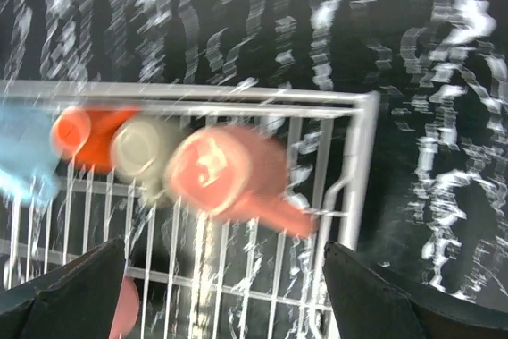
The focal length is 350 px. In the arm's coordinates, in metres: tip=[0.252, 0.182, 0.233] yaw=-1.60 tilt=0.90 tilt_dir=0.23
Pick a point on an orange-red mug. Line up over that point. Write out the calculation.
Orange-red mug: pixel (82, 131)
Where the gripper would land: (290, 221)
Gap right in the picture ≈ -0.165 m
Gap up in the picture ≈ 0.082 m
Picture right, in the arm's axes = (cos(yaw), sin(yaw)) = (cos(-1.60), sin(-1.60)) = (-0.029, -1.000)
Picture up, in the arm's axes = (-sin(yaw), cos(yaw)) = (1.000, -0.029)
Move = gap right * picture right + gap up * picture up = -0.165 * (-0.029, -1.000) + 0.082 * (1.000, -0.029) = (0.087, 0.163) m
New position = tip + move = (0.252, 0.182) + (0.087, 0.163) = (0.339, 0.345) m
Length of the move = sqrt(0.087^2 + 0.163^2) = 0.185 m
Lined up before the move (within 0.02 m)? 0.185 >= 0.02, so no
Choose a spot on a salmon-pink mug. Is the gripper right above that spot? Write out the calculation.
Salmon-pink mug: pixel (227, 170)
Where the gripper would land: (290, 221)
Gap right in the picture ≈ -0.018 m
Gap up in the picture ≈ 0.039 m
Picture right, in the arm's axes = (cos(yaw), sin(yaw)) = (cos(-1.60), sin(-1.60)) = (-0.029, -1.000)
Picture up, in the arm's axes = (-sin(yaw), cos(yaw)) = (1.000, -0.029)
Move = gap right * picture right + gap up * picture up = -0.018 * (-0.029, -1.000) + 0.039 * (1.000, -0.029) = (0.040, 0.017) m
New position = tip + move = (0.252, 0.182) + (0.040, 0.017) = (0.292, 0.199) m
Length of the move = sqrt(0.040^2 + 0.017^2) = 0.043 m
Lined up (within 0.02 m)? 0.043 >= 0.02, so no
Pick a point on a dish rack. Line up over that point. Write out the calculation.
Dish rack: pixel (259, 106)
Where the gripper would land: (290, 221)
Gap right in the picture ≈ -0.030 m
Gap up in the picture ≈ 0.117 m
Picture right, in the arm's axes = (cos(yaw), sin(yaw)) = (cos(-1.60), sin(-1.60)) = (-0.029, -1.000)
Picture up, in the arm's axes = (-sin(yaw), cos(yaw)) = (1.000, -0.029)
Move = gap right * picture right + gap up * picture up = -0.030 * (-0.029, -1.000) + 0.117 * (1.000, -0.029) = (0.118, 0.027) m
New position = tip + move = (0.252, 0.182) + (0.118, 0.027) = (0.370, 0.209) m
Length of the move = sqrt(0.118^2 + 0.027^2) = 0.121 m
Lined up before the move (within 0.02 m)? 0.121 >= 0.02, so no
